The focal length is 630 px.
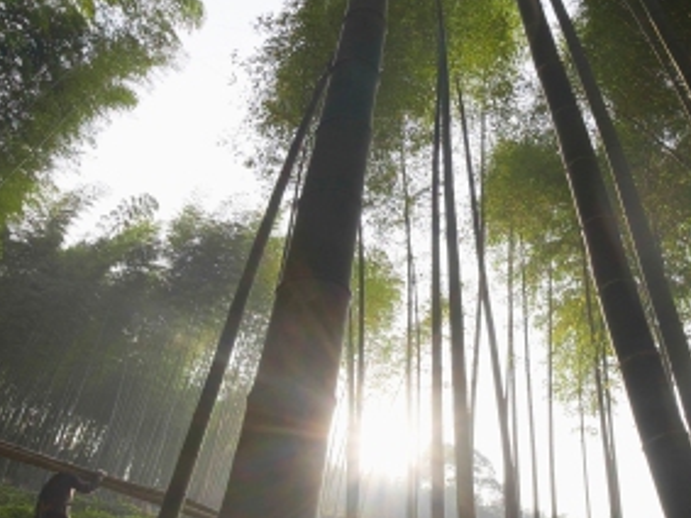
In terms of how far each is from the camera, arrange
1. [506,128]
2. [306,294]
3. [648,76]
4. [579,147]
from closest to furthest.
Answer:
[306,294] < [579,147] < [648,76] < [506,128]

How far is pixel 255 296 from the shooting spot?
1289 cm

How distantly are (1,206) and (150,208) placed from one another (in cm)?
411

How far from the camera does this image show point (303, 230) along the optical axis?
39.2 inches

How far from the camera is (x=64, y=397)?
49.7ft

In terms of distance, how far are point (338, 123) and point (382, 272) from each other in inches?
252

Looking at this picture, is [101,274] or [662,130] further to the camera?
[101,274]

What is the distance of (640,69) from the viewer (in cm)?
479

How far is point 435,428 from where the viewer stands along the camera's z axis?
419 cm

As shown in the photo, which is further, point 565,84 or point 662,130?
point 662,130

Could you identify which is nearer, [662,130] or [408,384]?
[662,130]

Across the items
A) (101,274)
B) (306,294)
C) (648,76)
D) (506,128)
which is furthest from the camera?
(101,274)

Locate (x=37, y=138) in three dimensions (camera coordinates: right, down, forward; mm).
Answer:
(-3725, -1513, 8292)

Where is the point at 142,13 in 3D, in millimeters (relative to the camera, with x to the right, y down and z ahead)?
(-2267, -2854, 7573)

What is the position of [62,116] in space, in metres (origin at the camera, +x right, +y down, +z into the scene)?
(-3.36, -1.75, 8.09)

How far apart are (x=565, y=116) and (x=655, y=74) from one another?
387cm

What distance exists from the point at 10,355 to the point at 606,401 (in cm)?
1276

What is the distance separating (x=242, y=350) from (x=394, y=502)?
27.8m

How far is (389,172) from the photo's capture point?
6.04 m

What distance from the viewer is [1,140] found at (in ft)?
27.3

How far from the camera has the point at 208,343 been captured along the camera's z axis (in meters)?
14.1

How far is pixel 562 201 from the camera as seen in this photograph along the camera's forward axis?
6003 millimetres

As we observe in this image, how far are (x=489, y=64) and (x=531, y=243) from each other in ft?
7.15
